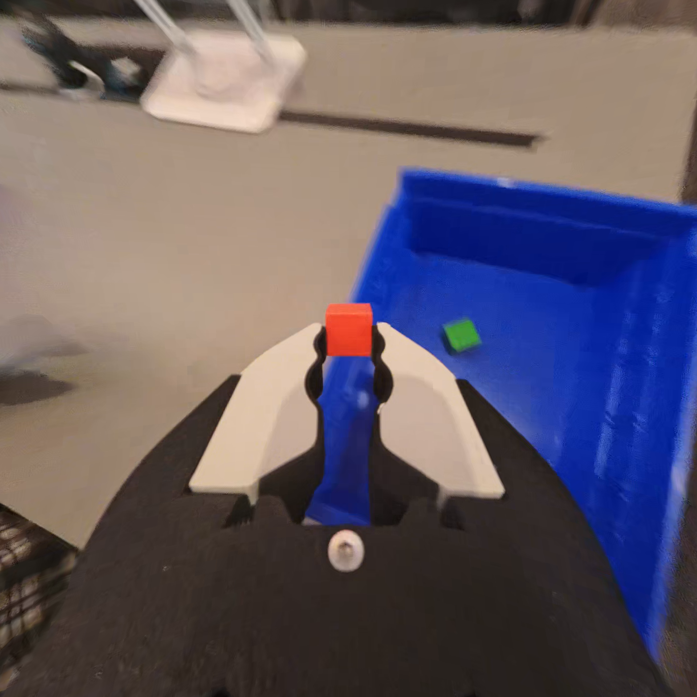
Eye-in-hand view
**What is the depth value of point column 632, row 484?
1: 23 in 2: 4 in 3: 13 in 4: 7 in**
4

**Depth estimate for point column 99, row 86, please.
1: 33 in 2: 55 in 3: 92 in 4: 19 in**
4

**Is point column 228, row 420 at less than 5.4 in from the camera?
1: No 2: Yes**
2

**which is nearer, point column 342, row 14 or point column 243, row 226
1: point column 342, row 14 2: point column 243, row 226**
2

